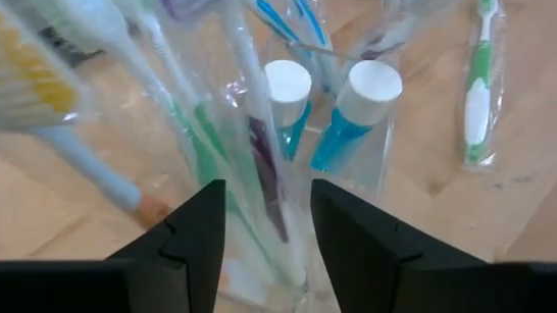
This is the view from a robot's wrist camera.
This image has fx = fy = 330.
Operator: tool tip to the toothbrush at 476,102, distance please
Give it in cm.
Robot: 20.8
